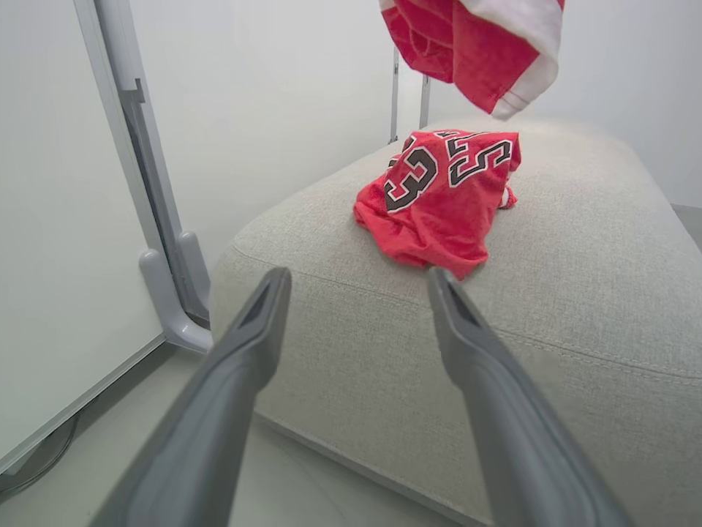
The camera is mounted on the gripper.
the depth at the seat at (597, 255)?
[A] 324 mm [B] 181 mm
[A]
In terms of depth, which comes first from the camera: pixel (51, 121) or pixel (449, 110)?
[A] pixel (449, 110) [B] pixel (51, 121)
[B]
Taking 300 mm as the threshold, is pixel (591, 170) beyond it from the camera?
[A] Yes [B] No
[A]
